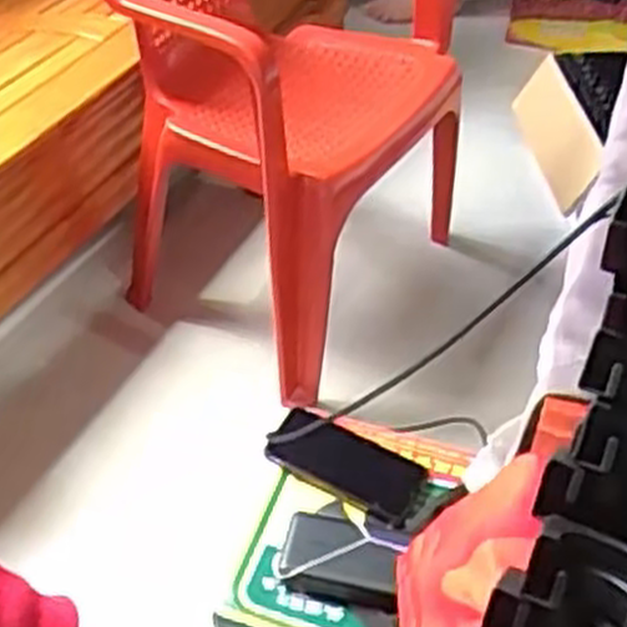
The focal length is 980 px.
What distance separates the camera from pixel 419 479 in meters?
1.066

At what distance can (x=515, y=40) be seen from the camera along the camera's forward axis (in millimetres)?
2267

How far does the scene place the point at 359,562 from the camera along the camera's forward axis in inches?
38.10

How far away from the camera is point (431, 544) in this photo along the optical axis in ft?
1.814

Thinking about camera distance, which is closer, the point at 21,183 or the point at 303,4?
the point at 21,183

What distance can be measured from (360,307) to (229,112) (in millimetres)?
440

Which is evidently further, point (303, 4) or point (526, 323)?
point (303, 4)

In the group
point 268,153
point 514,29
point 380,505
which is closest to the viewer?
point 380,505

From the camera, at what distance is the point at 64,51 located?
1491mm

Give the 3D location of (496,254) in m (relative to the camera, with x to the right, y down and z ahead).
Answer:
(0.304, -0.099, 1.652)

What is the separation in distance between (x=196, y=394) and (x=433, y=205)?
1.666 ft

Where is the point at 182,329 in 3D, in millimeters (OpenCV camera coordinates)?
(-198, 24, 1474)

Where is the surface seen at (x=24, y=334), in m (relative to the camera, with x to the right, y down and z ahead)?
(-0.457, 0.034, 1.523)

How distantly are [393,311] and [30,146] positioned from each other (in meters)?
0.655

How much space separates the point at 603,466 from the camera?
1.233 feet

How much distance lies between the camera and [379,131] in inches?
47.10

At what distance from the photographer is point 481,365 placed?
1.329 metres

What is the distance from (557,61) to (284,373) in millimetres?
752

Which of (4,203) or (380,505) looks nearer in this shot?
(380,505)

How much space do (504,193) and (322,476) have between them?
72.4cm

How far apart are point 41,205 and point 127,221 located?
0.244 m

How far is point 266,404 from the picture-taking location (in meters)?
1.367

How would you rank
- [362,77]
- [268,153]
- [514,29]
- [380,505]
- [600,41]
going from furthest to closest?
[514,29] > [600,41] > [362,77] > [268,153] > [380,505]
